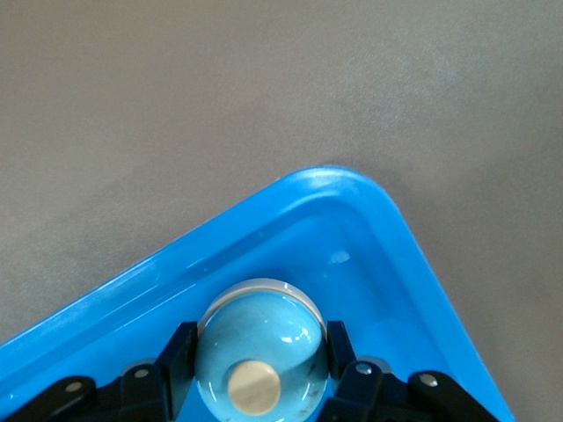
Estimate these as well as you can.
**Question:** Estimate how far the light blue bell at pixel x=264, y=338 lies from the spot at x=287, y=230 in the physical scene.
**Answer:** Around 6.0 centimeters

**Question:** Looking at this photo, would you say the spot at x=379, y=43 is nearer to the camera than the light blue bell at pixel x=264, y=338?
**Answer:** No

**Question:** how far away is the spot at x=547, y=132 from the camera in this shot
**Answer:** Around 18.0 centimeters

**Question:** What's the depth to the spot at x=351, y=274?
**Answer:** Around 18.0 centimeters

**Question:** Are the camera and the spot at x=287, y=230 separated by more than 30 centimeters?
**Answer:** No

